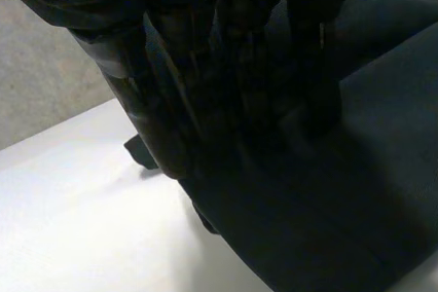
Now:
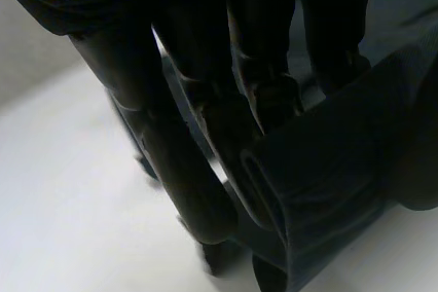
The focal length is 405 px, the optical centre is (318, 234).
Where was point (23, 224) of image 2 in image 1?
[42, 232]
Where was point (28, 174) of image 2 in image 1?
[70, 177]
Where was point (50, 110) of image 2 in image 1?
[117, 116]
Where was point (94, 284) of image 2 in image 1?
out of view
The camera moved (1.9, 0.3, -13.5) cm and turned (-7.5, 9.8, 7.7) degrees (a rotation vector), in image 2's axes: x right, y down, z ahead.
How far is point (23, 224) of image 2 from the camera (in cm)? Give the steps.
Match in image 1: (42, 232)
Lens distortion: small
Without the rotation = (42, 232) rotated by (7.5, -9.8, -7.7) degrees = (-76, 222)
Shift in x = -76 - 23 = -99 px
Pixels from centre = -76 - 318 = -394 px
Depth = (focal length * move right - pixels from centre * move ahead) / shift = (405 * 1.9 - (-394) * (-13.5)) / (-99) = (769.5 - 5319) / (-99) = -4549.5 / (-99) = 46.0 cm
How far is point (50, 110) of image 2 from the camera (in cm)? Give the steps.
Match in image 1: (117, 116)
Lens distortion: small
Without the rotation = (117, 116) rotated by (7.5, -9.8, -7.7) degrees = (-12, 77)
Shift in x = -12 - 50 = -62 px
Pixels from centre = -12 - 318 = -330 px
Depth = (focal length * move right - pixels from centre * move ahead) / shift = (405 * 1.9 - (-330) * (-13.5)) / (-62) = (769.5 - 4455) / (-62) = -3685.5 / (-62) = 59.4 cm
